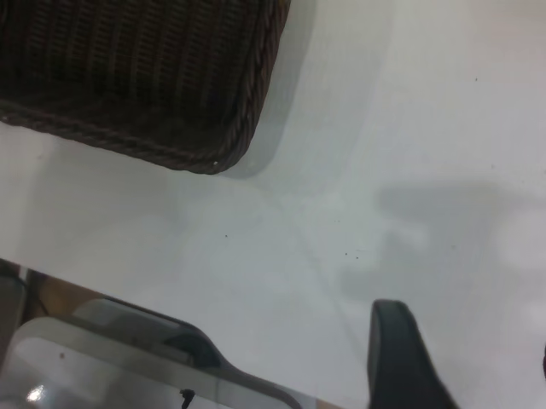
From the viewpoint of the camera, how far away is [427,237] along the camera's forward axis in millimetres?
432

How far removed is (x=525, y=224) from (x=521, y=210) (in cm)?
1.1

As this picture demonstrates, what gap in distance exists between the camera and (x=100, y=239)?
48.1 centimetres

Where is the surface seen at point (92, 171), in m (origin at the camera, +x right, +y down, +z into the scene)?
(-0.162, -0.034, 0.481)

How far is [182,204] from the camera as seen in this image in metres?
0.47

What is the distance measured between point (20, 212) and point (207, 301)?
198 millimetres

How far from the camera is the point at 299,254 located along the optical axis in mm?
450

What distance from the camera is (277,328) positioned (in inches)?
17.89

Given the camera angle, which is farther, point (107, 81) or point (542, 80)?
point (107, 81)

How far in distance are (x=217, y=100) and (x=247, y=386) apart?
0.49 m

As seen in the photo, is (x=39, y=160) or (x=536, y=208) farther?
(x=39, y=160)

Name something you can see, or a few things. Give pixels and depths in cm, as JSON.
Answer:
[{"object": "basket", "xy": [145, 77], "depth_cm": 45.5}]

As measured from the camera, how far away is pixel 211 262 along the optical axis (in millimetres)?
463

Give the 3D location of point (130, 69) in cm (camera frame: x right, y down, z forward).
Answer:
(-12.1, -12.2, 45.7)

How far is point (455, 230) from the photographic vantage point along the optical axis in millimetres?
428

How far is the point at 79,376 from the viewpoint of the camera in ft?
2.70

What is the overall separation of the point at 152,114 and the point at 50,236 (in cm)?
15.8

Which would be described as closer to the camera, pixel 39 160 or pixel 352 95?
pixel 352 95
